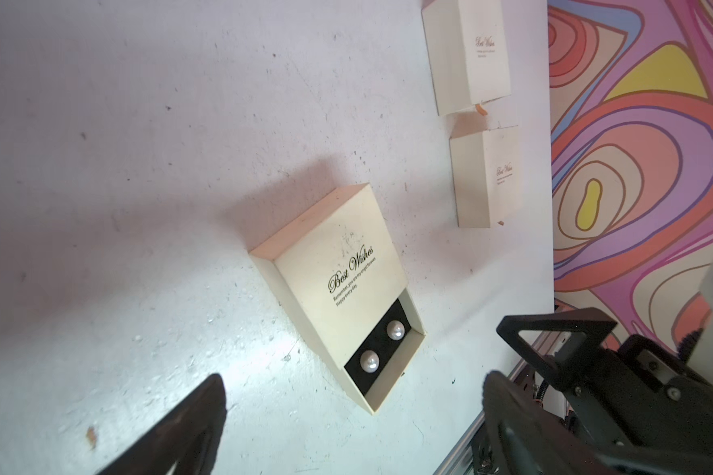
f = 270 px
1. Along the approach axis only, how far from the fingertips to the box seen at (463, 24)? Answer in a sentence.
The gripper's remaining advance to be level with the box seen at (463, 24) is 22.7 cm.
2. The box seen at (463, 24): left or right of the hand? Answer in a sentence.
Relative to my fingers, the box seen at (463, 24) is on my right.
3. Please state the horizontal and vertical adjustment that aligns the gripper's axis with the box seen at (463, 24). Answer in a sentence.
The sideways and vertical offset from the gripper's axis to the box seen at (463, 24) is 9.8 cm to the right and 13.7 cm up.
